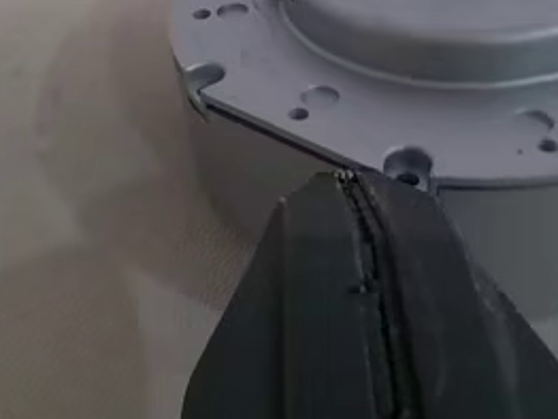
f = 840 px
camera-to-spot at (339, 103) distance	4.6 inches
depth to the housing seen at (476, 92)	4.7 inches
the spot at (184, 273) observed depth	5.3 inches
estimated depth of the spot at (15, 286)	4.9 inches
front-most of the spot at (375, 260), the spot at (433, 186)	the spot at (375, 260)
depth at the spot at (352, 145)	4.4 inches
